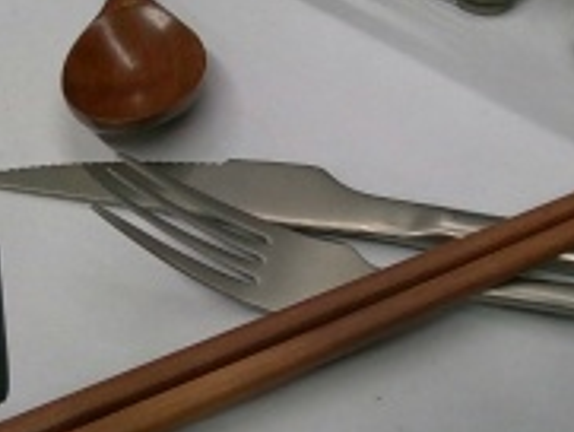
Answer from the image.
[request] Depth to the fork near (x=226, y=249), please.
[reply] 164 mm
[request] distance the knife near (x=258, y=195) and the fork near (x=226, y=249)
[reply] 18 mm
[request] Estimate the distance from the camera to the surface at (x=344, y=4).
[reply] 229 mm
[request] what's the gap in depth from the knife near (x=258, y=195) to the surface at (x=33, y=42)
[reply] 54 mm
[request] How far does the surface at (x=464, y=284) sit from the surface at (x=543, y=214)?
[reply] 25 mm
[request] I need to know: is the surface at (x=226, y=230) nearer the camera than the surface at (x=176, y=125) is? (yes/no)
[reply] Yes
